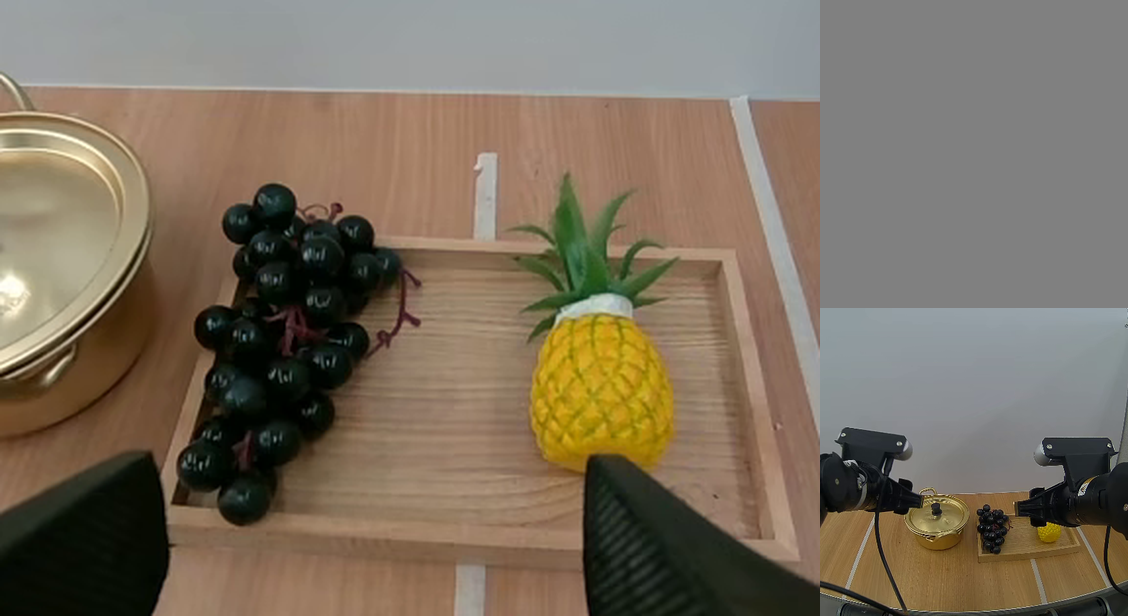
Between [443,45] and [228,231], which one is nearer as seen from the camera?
[228,231]

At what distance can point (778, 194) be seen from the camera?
427 millimetres

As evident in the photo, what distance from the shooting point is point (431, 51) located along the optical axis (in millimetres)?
477

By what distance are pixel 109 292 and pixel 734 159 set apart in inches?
13.98

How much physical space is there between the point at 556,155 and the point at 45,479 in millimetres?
324

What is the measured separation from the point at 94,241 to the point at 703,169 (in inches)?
13.23

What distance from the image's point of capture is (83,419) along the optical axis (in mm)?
376

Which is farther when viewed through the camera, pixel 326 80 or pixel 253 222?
pixel 326 80

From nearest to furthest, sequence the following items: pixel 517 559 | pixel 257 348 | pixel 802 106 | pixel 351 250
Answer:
1. pixel 517 559
2. pixel 257 348
3. pixel 351 250
4. pixel 802 106

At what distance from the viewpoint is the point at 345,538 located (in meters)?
0.309

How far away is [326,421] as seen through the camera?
1.118 ft

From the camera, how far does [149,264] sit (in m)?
0.398

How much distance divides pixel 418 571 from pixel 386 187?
0.746 ft

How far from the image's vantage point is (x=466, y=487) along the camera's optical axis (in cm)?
33.0

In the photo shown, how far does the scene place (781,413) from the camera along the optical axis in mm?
346

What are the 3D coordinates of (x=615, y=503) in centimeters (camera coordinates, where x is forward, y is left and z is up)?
(9.9, -2.7, -2.6)

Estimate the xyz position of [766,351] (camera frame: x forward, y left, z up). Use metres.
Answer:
(0.367, -0.178, -0.022)

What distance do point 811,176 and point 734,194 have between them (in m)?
0.051

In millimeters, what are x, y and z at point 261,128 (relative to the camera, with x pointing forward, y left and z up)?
(493, 95, 117)

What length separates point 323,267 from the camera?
0.342 m

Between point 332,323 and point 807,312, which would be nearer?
point 332,323

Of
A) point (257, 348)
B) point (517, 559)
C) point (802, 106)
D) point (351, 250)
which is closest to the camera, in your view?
point (517, 559)

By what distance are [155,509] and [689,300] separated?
1.048ft
